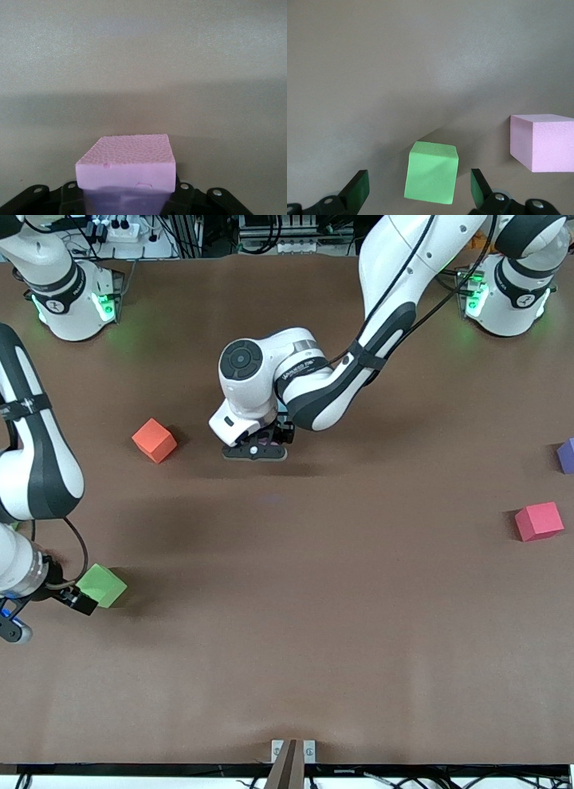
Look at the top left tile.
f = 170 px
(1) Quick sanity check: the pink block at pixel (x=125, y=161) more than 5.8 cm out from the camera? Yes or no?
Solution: Yes
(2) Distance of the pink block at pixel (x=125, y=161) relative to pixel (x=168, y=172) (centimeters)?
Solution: Best guess: 2.6 cm.
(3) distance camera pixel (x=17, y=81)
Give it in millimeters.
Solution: The camera is 149 mm from pixel (x=17, y=81).
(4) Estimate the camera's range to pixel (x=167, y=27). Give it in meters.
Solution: The camera is 0.134 m from pixel (x=167, y=27).
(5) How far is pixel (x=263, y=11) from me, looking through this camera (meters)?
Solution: Close to 0.129 m.
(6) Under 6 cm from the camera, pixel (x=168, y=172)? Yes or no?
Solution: No
